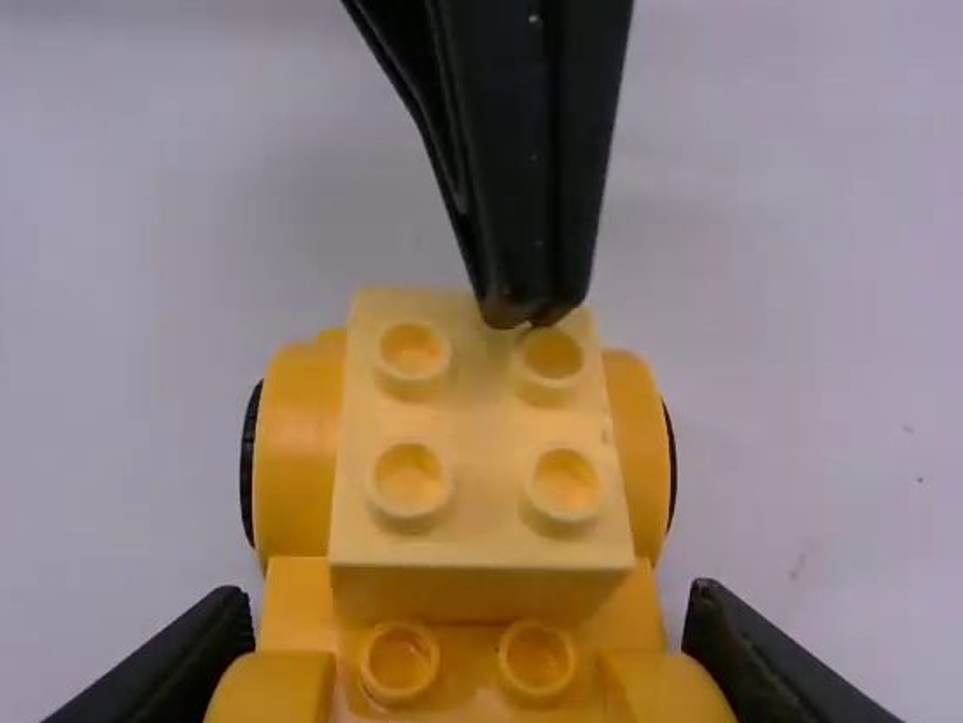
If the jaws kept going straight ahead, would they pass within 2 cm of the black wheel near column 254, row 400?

No

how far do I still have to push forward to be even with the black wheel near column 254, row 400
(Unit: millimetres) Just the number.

15

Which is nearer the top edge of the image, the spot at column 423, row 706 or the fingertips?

The fingertips

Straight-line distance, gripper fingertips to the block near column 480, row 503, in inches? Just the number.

1.2

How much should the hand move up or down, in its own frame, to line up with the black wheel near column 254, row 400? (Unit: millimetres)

27 up

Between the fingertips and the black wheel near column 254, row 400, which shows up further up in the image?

The black wheel near column 254, row 400

